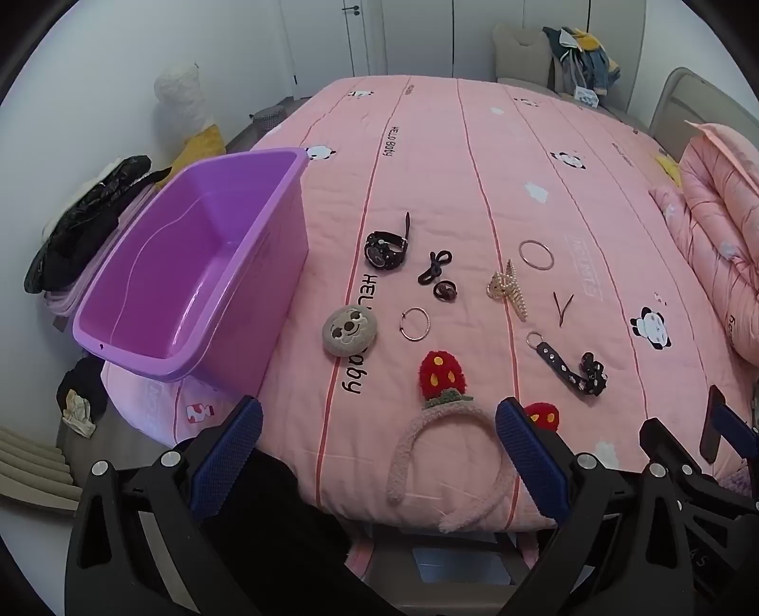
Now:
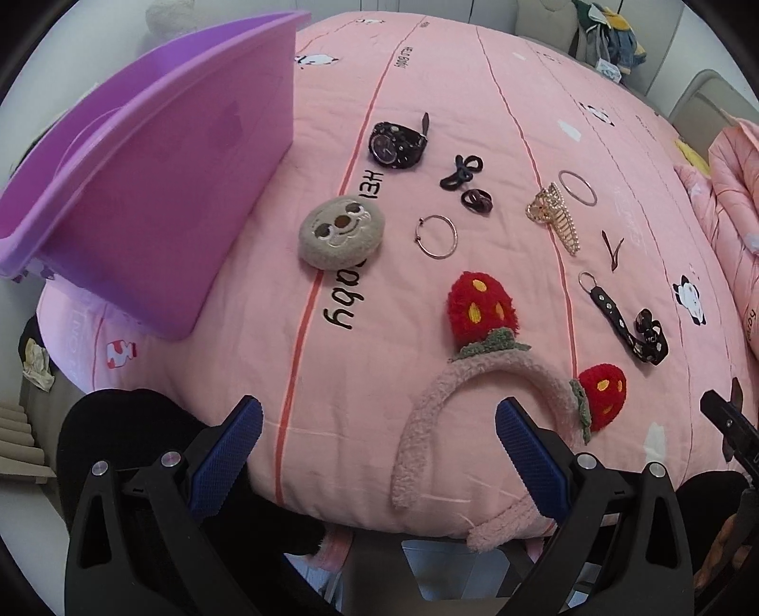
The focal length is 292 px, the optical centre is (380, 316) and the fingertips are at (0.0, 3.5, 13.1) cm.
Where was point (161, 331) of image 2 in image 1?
[233, 397]
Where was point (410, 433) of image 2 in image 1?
[395, 454]
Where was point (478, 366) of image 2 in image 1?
[437, 412]
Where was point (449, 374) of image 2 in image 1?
[418, 418]
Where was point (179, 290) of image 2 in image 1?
[244, 369]
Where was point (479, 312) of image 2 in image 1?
[436, 379]
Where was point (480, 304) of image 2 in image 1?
[437, 374]
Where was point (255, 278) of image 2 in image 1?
[297, 363]
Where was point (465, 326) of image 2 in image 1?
[428, 388]
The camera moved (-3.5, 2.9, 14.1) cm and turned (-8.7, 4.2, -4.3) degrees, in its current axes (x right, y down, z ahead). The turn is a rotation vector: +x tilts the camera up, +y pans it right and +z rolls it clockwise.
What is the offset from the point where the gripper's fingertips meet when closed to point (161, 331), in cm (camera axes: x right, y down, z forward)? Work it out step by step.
In image 1: (233, 397)
Lens distortion: too large to triangulate
Depth by eye: about 18.5 cm
Right of the camera: about -17.5 cm
Down from the camera: about 1.2 cm
From the fingertips = (right, down, depth) - fingertips = (-17.5, 1.2, 18.5) - (0.0, 3.5, 13.1) = (-17.5, -2.3, 5.4) cm
Between the fingers? no
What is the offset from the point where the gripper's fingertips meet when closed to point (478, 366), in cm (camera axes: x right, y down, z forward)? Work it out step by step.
In image 1: (437, 412)
Lens distortion: small
Without the rotation = (437, 412) rotated by (8.7, -4.2, 4.3) degrees = (408, 367)
Disparity in x = 408 - 478 = -70 px
Pixels from centre = 408 - 380 = 28 px
Depth = (focal length * move right - pixels from centre * move ahead) / disparity = (292 * (-3.5) - 28 * 14.1) / (-70) = (-1022 - 394.8) / (-70) = -1416.8 / (-70) = 20.2 cm
Right of the camera: about 7.2 cm
Down from the camera: about 3.6 cm
From the fingertips = (right, down, depth) - fingertips = (7.2, 3.6, 20.2) - (0.0, 3.5, 13.1) = (7.2, 0.1, 7.1) cm
Between the fingers? no
